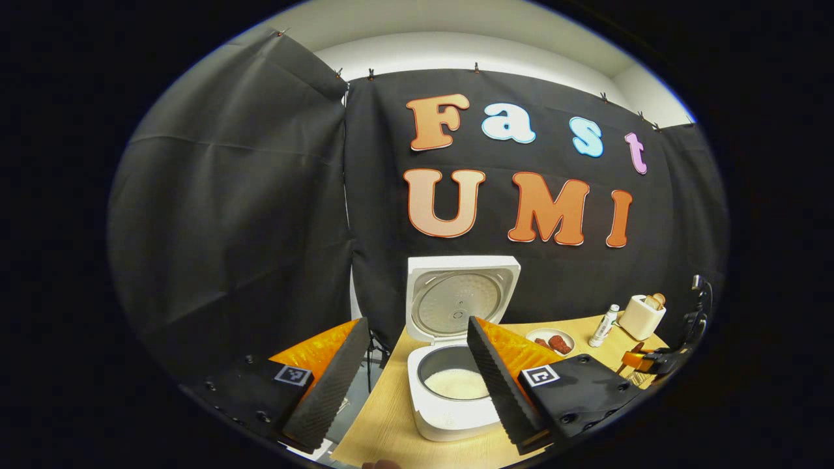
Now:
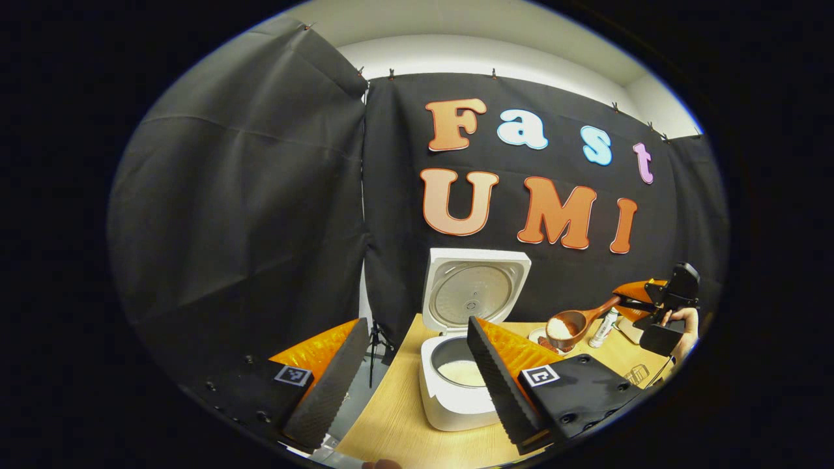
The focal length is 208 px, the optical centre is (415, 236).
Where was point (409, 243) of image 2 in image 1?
[396, 248]
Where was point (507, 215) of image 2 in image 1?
[496, 213]
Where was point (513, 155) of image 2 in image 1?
[499, 150]
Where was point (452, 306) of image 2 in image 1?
[437, 316]
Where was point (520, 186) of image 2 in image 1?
[508, 183]
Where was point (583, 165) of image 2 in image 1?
[574, 158]
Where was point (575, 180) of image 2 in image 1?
[566, 174]
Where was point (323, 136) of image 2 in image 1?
[300, 142]
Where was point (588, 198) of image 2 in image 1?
[580, 192]
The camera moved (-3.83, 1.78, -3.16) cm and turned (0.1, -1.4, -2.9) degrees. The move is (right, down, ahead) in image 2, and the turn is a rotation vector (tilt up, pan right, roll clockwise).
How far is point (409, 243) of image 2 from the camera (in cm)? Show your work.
Match in image 1: (396, 248)
Lens distortion: small
Without the rotation = (396, 248) rotated by (-0.1, 1.4, 2.9) degrees = (401, 247)
Parallax in x = 401 - 409 = -8 px, too small to triangulate
Depth by eye ≈ 101.1 cm
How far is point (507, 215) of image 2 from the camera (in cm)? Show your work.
Match in image 1: (496, 213)
Lens distortion: small
Without the rotation = (496, 213) rotated by (-0.1, 1.4, 2.9) degrees = (503, 217)
Parallax in x = 503 - 507 = -4 px, too small to triangulate
Depth by eye ≈ 81.4 cm
